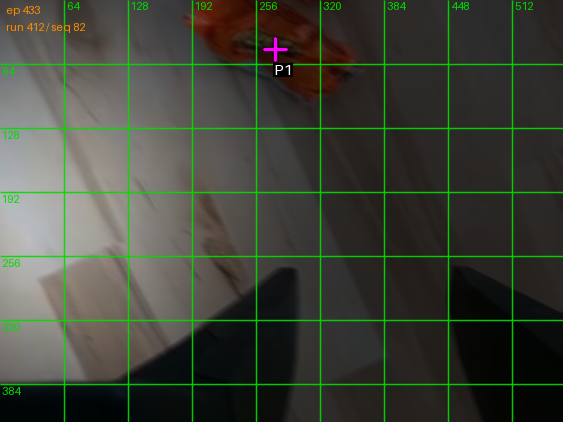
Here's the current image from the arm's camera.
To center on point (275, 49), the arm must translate left.
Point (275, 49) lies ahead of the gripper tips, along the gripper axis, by 111 millimeters.
